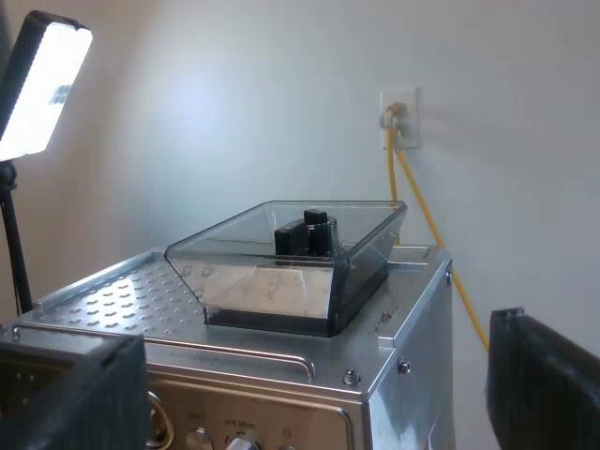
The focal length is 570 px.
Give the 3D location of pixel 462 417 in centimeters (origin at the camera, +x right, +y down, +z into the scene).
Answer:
(33.8, 40.0, 126.5)

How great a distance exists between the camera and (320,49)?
1216mm

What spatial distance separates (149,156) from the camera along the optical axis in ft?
4.657

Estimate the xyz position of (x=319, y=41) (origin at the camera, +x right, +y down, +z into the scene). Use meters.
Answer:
(0.023, -0.409, 1.213)

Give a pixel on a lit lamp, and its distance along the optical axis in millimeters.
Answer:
(42, 89), 779 millimeters

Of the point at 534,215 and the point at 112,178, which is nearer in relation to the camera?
the point at 534,215

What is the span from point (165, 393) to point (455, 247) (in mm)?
938

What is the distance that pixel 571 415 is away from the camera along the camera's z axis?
0.082m

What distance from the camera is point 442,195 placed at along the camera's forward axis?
1.190 meters

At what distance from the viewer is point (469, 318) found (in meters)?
1.212

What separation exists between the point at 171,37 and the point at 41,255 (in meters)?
0.729

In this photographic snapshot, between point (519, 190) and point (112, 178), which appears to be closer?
point (519, 190)

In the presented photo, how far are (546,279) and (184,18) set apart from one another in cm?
96.5

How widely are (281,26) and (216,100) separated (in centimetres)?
22.6

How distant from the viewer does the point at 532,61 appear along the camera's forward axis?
1.086 m

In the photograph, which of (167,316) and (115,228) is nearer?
(167,316)

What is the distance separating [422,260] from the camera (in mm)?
490

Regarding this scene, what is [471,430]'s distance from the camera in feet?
4.151
